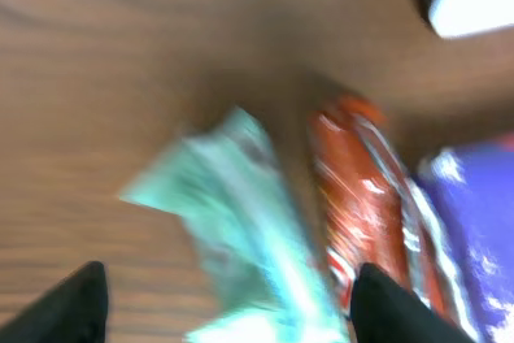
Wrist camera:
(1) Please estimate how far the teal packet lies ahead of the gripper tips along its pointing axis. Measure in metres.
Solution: 0.078 meters
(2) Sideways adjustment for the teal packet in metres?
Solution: left 0.005 meters
